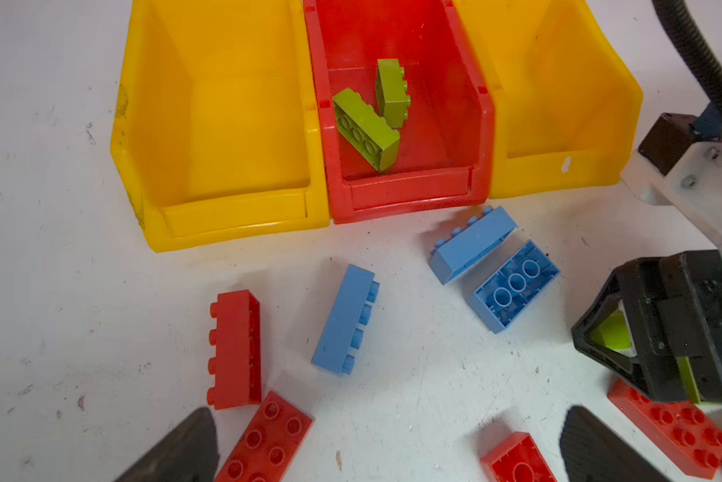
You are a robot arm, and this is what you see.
1. If the aim is to nudge the red lego at pixel <257, 463> so it ends up nearer the light blue lego at pixel <515, 284>, should the gripper contact the red lego at pixel <257, 463> on its left or right side from the camera's perspective?
Left
2. Measuring horizontal pixel position from the image's left edge, is the red lego at pixel <257, 463> farther from that edge than the light blue lego at pixel <515, 284>?
No
3. Which side of the image, right or left, is farther from the yellow bin at pixel <564, 89>?
Left
